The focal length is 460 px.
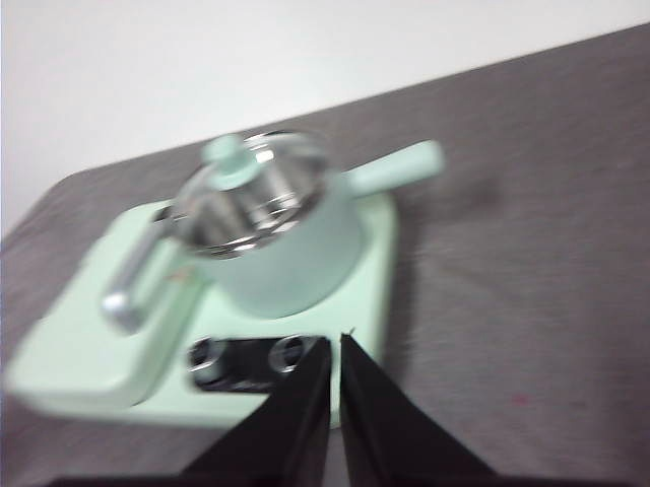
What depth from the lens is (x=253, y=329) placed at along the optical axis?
0.396m

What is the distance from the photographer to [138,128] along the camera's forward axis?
90.7 cm

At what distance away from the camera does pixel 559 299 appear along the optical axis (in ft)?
1.220

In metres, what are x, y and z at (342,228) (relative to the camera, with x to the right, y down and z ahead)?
(0.008, -0.011, 0.381)

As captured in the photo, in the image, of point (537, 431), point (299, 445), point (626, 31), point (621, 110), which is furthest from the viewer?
point (626, 31)

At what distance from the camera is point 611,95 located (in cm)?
52.9

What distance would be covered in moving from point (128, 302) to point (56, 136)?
0.751 metres

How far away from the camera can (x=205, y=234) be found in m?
0.399

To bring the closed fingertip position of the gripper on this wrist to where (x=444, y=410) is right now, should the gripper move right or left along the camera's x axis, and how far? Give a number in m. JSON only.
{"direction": "right", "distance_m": 0.082}

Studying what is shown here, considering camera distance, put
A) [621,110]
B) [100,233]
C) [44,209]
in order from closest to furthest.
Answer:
[621,110]
[100,233]
[44,209]

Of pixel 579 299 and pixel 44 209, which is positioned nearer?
pixel 579 299

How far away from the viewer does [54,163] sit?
3.358 feet

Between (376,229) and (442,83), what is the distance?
1.233ft

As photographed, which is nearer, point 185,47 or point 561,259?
point 561,259

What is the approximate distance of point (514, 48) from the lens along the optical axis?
0.659m

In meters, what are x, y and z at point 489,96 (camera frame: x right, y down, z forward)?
(0.212, -0.198, 0.625)

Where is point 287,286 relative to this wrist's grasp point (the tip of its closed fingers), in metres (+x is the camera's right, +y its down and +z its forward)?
(-0.037, 0.007, 0.245)

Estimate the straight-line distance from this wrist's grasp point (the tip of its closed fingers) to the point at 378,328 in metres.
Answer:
0.253

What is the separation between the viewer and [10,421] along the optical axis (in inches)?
20.06

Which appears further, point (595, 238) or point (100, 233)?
point (100, 233)

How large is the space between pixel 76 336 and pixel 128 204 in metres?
0.422

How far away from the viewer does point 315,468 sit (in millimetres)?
96

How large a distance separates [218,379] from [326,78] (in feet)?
1.797

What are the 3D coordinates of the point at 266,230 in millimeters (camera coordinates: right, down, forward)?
(-50, -8, 340)

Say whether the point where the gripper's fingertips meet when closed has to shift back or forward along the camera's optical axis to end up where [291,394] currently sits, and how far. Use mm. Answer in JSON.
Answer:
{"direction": "back", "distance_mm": 33}

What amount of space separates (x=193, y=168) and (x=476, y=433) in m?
0.652

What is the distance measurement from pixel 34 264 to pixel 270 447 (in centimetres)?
85.3
